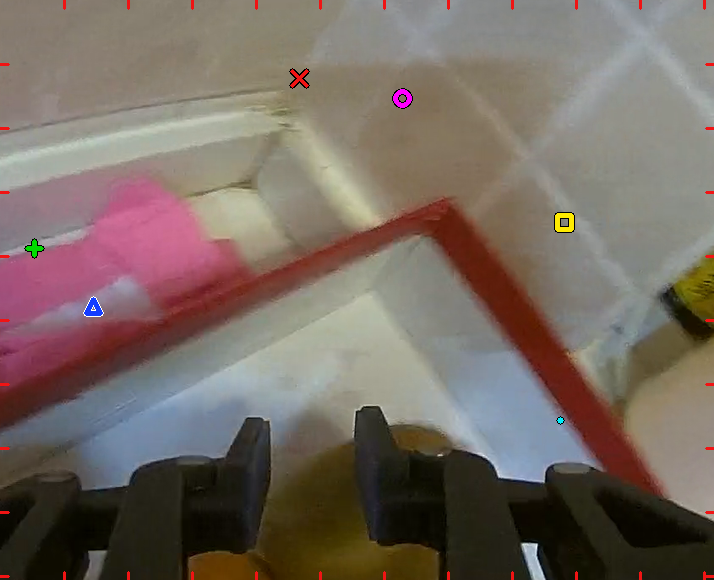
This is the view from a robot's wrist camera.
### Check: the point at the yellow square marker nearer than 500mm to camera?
Yes.

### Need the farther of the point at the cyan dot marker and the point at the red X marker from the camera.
point at the red X marker

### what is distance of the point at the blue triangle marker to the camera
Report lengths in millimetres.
236

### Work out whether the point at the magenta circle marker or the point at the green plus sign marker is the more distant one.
point at the magenta circle marker

